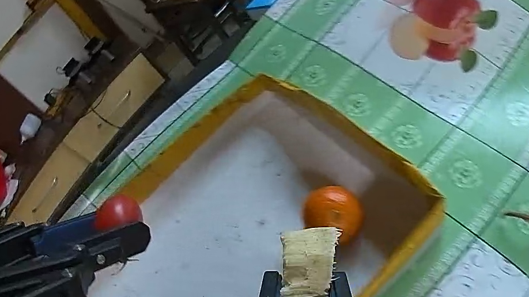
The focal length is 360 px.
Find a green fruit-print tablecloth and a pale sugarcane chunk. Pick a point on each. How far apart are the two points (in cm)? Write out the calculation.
Green fruit-print tablecloth: pixel (496, 130), depth ≈ 21.8 cm
Pale sugarcane chunk: pixel (307, 269), depth ≈ 11.7 cm
Difference across the image ≈ 15.2 cm
Depth difference = 21.8 − 11.7 = 10.1 cm
Distance = √(difference across the image² + depth difference²) = √(15.2² + 10.1²) = 18.2 cm
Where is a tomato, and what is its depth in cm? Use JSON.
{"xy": [120, 212], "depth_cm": 18.8}
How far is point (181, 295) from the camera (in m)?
0.246
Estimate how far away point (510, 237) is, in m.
0.183
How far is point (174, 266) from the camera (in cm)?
26.0
